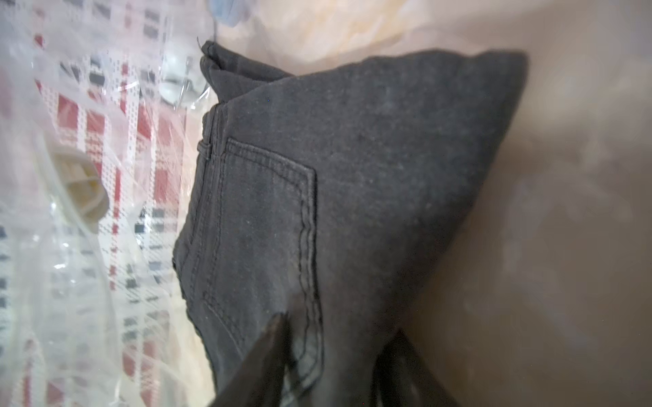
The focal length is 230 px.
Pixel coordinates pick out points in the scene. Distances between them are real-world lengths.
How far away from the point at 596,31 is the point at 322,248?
9.2cm

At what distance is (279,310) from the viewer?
0.099 m

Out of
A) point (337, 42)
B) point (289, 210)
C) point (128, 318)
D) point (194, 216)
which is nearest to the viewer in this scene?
point (289, 210)

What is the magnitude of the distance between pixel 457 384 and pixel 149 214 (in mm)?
580

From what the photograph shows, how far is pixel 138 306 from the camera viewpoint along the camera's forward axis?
1.649 ft

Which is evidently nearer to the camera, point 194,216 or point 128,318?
point 194,216

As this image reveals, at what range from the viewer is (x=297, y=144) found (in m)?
0.099

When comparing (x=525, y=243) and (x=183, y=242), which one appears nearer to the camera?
(x=525, y=243)

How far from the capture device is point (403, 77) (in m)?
0.065

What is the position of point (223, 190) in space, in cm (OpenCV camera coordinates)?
(-7.2, -0.7, 15.8)

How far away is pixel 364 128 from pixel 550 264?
6.1 cm

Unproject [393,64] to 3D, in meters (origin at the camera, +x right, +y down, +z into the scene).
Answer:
(0.020, -0.038, 0.069)

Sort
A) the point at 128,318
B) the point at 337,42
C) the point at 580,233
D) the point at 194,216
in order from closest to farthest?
the point at 580,233
the point at 337,42
the point at 194,216
the point at 128,318

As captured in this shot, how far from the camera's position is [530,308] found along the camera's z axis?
0.063 metres

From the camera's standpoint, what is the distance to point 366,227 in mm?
72

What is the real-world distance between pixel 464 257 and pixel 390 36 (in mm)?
84

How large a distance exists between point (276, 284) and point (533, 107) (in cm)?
10.8

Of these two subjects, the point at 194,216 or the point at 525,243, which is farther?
the point at 194,216

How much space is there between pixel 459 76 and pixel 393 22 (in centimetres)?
5.0

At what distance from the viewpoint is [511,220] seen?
66mm

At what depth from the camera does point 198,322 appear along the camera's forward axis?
0.594 feet

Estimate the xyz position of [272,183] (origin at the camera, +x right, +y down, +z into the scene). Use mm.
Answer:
(-27, -8, 111)

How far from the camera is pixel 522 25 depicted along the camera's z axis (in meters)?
0.065
